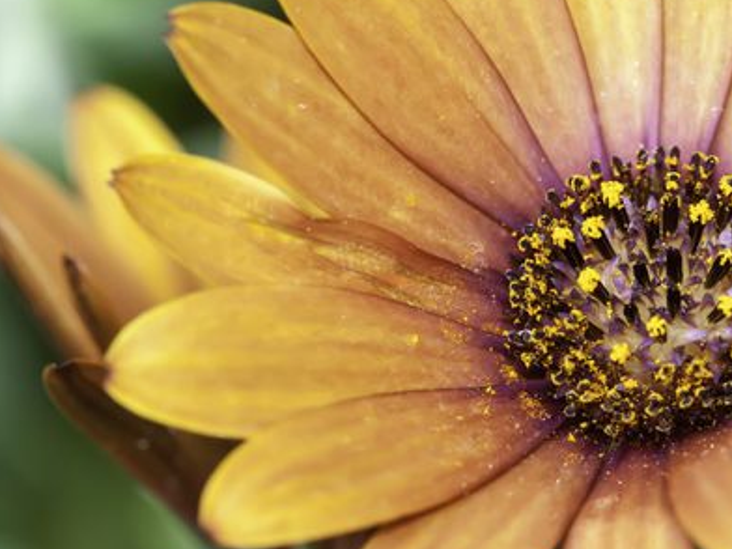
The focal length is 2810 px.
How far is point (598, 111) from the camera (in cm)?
14.8
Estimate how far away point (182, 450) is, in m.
0.140
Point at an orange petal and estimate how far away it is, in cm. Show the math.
Pixel: (284, 355)
Edge pixels: (109, 366), (497, 344)
Size in pixels = sqrt((497 - 109)**2 + (366 - 344)**2) = 389 px
Real size ~ 1.8 cm
Depth = focal length * real size / size in pixels = 2810 * 1.8 / 389 = 13.0 cm
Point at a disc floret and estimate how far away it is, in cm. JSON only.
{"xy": [652, 295], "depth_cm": 15.2}
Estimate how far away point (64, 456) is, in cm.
19.6
